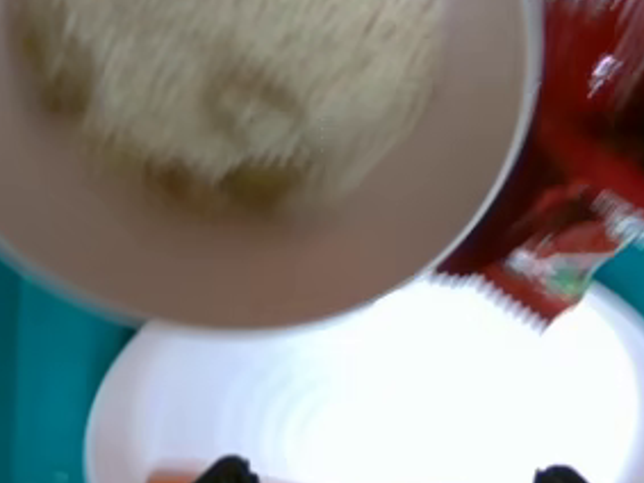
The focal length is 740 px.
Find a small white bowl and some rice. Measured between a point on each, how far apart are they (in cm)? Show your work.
Small white bowl: at (164, 265), depth ≈ 17.0 cm
Rice: at (226, 1), depth ≈ 15.9 cm
Gap across the image ≈ 6.0 cm
Depth gap = 17.0 - 15.9 = 1.1 cm
Distance = √(gap across the image² + depth gap²) = √(6.0² + 1.1²) = 6.1 cm
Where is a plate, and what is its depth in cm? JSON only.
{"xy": [399, 411], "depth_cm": 24.0}
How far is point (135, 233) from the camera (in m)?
0.172
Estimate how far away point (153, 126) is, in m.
0.168
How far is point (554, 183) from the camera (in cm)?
15.5
